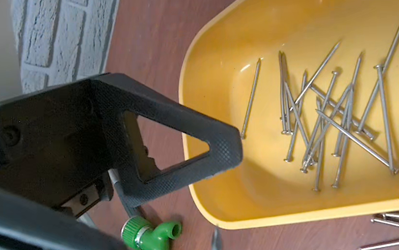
At what distance from the camera does the surface at (137, 20) appear? Report lengths in cm. A rough figure will do. Reply in plain English.
Along the camera's viewing axis, the surface at (137, 20) is 51 centimetres out.
At what distance from the camera does the surface at (154, 236) appear? Report lengths in cm. A rough figure will do. Reply in plain English.
Along the camera's viewing axis, the surface at (154, 236) is 39 centimetres out.
At what distance from the camera does the surface at (329, 244) appear? Report lengths in cm. A rough figure will do. Reply in plain English.
Along the camera's viewing axis, the surface at (329, 244) is 25 centimetres out.
At what distance from the camera does the surface at (274, 122) appear? Report lengths in cm. A rough figure will do. Reply in plain English.
Along the camera's viewing axis, the surface at (274, 122) is 30 centimetres out.
At what distance from the camera does the surface at (280, 141) appear? Report lengths in cm. A rough figure will do. Reply in plain English.
Along the camera's viewing axis, the surface at (280, 141) is 29 centimetres out.
